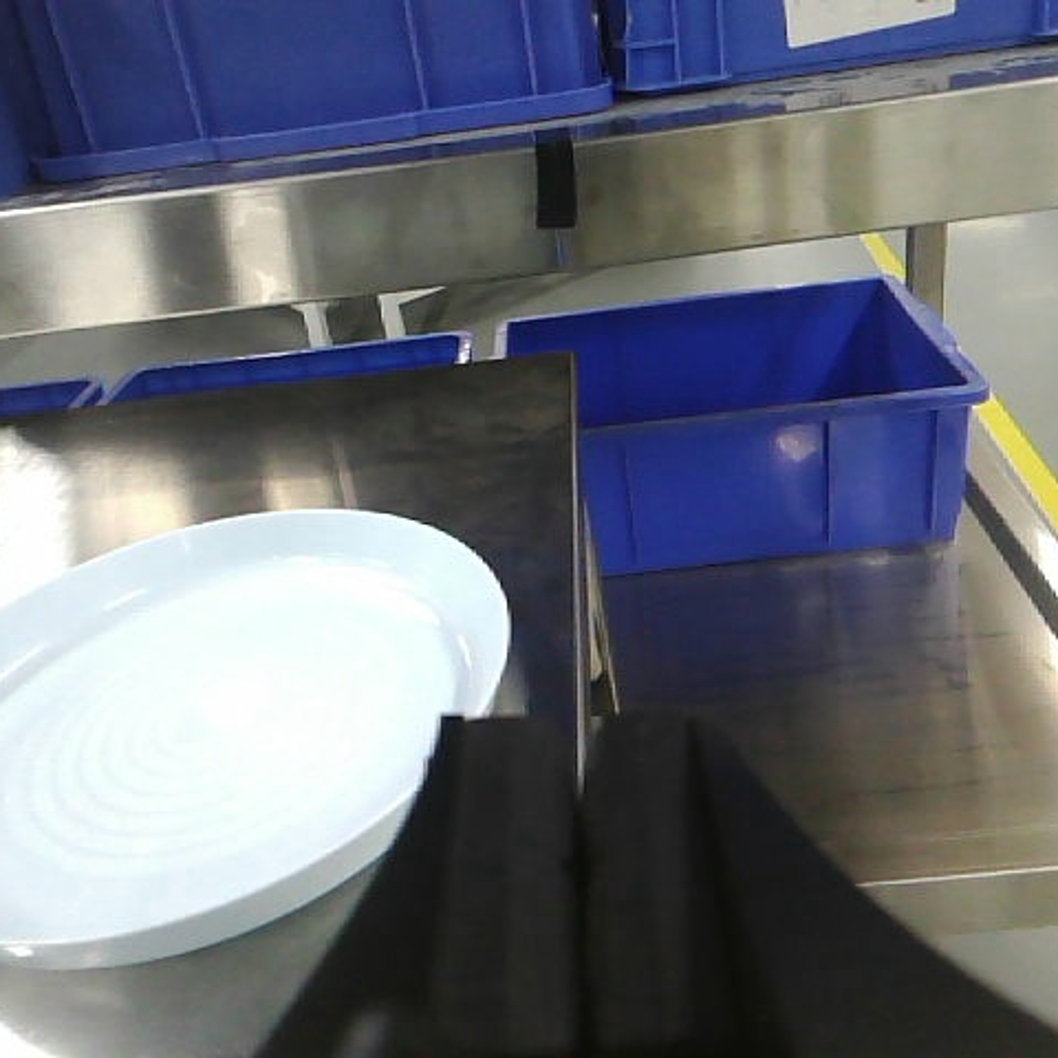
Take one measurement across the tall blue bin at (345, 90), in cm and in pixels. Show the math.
Physical size ≈ 34.1 cm
Edges: (45, 90), (609, 90)
Size in the image = 609 - 45 = 564 px
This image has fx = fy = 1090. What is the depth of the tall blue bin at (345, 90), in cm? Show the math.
Distance = focal length * physical size / size in the image = 1090 * 34.1 / 564 = 65.9 cm
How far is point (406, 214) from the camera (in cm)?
51.3
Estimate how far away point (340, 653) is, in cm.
35.0
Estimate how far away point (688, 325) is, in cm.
129.6
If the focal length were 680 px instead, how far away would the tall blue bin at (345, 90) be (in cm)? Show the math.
Distance = focal length * physical size / size in the image = 680 * 34.1 / 564 = 41.1 cm
